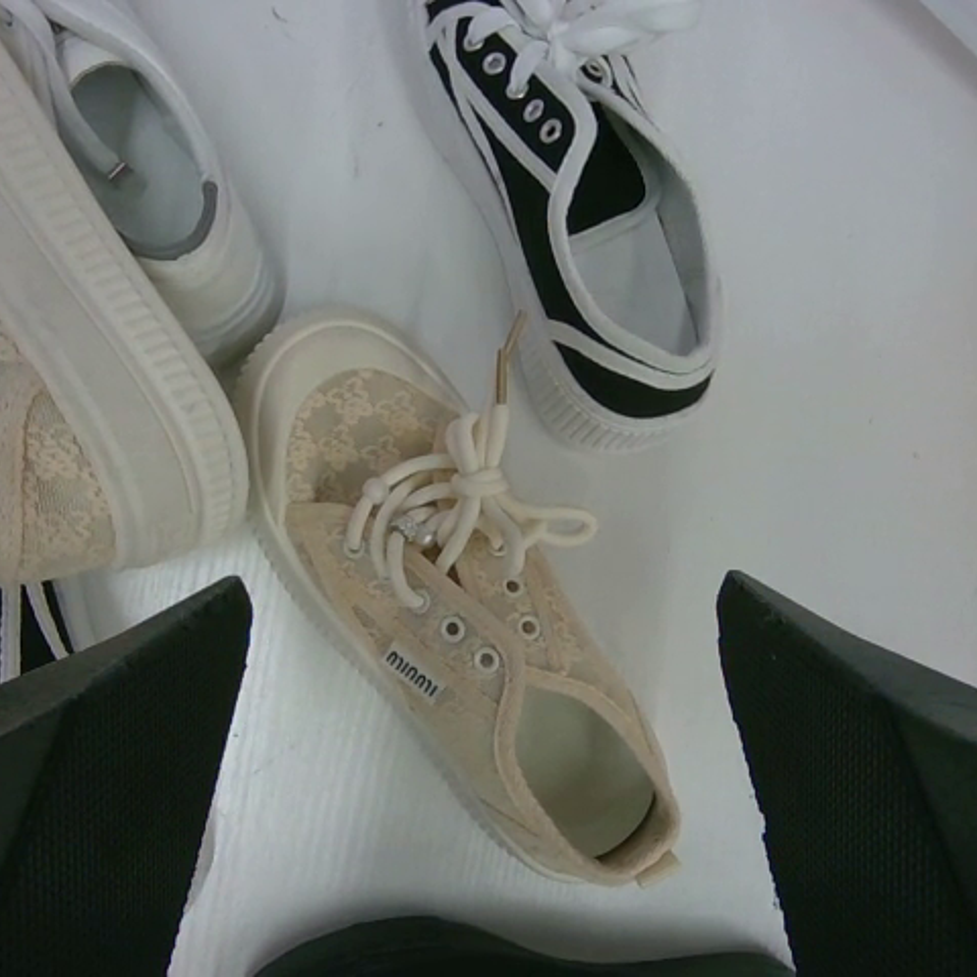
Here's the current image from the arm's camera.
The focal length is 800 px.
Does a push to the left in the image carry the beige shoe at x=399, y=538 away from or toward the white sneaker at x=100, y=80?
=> toward
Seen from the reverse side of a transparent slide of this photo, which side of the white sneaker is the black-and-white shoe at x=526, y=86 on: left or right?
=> left
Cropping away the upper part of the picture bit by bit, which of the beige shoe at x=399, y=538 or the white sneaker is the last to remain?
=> the beige shoe
